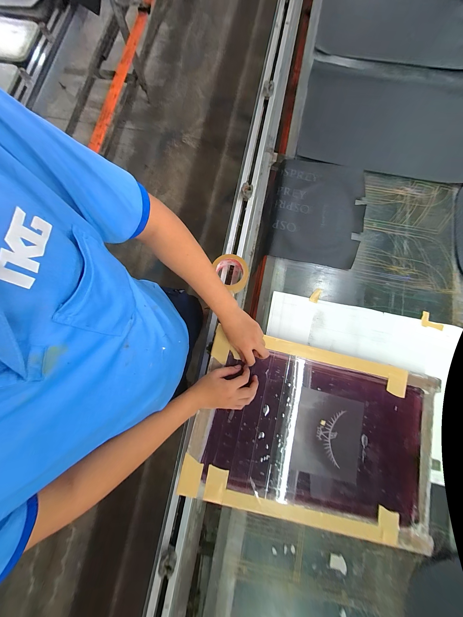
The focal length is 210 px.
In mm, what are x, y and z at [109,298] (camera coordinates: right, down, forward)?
(-146, -12, 253)

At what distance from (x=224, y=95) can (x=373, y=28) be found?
1292 mm

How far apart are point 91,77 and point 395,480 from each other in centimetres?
279.9

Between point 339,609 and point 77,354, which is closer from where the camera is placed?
point 77,354

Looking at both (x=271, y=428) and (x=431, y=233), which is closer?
(x=271, y=428)

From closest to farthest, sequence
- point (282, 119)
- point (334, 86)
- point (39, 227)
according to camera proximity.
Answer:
point (39, 227) < point (334, 86) < point (282, 119)

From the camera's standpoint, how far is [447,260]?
63.6 cm

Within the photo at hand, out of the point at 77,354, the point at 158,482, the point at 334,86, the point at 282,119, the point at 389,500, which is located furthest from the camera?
the point at 158,482

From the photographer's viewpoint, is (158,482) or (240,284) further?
(158,482)

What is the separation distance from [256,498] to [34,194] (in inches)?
25.23

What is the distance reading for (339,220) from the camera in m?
0.678

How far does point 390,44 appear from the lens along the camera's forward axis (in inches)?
34.06

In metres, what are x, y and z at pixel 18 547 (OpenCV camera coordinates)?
(-0.216, 0.243, 0.214)

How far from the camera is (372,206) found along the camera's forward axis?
675 millimetres

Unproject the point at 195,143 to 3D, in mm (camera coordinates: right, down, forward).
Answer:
(-272, -1263, 1615)

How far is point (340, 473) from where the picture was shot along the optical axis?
48.9 cm

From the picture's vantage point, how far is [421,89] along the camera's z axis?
2.393 ft

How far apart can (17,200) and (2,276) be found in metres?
0.063

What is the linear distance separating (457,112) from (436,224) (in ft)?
1.359

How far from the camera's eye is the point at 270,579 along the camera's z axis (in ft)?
1.587

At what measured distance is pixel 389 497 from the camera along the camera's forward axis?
47.9 centimetres

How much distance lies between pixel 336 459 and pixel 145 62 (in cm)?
276.4

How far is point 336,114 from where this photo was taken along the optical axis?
0.796 metres
